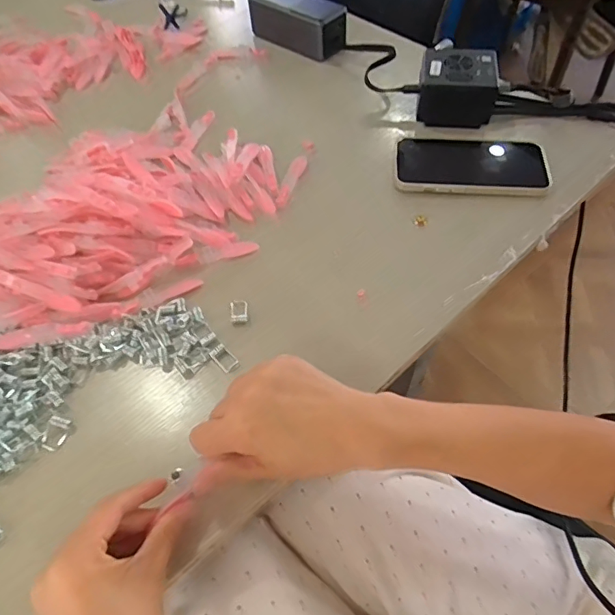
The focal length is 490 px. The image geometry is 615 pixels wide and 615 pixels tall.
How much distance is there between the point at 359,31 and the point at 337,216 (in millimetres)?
328

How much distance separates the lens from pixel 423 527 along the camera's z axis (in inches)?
14.69

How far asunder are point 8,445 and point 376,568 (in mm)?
281

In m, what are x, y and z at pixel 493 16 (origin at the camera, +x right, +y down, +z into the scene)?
(0.603, -0.941, 1.589)

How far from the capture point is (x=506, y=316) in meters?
1.229

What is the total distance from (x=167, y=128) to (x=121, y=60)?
0.163 m

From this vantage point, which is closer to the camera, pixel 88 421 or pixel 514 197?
pixel 88 421

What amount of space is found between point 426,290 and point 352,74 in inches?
12.26

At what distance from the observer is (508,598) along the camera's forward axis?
366mm

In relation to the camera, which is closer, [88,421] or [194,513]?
[194,513]

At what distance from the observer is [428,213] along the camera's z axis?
453 millimetres

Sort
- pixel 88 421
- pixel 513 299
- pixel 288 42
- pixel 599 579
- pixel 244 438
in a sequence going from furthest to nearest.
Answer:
1. pixel 513 299
2. pixel 288 42
3. pixel 599 579
4. pixel 88 421
5. pixel 244 438

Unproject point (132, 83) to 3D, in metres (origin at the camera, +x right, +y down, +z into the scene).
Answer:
(-0.219, -0.280, 0.615)

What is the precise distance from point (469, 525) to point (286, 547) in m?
0.147

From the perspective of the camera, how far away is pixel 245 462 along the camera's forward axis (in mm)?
306

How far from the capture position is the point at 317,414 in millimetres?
302

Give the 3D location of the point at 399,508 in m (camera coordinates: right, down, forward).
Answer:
(0.070, 0.153, 0.375)

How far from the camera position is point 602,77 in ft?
5.359

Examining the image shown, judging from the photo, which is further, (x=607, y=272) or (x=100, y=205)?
(x=607, y=272)

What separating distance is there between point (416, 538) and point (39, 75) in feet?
2.149

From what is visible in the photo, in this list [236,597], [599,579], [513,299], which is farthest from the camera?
[513,299]

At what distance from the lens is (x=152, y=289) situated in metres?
0.415

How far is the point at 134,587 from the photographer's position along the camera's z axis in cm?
26.6
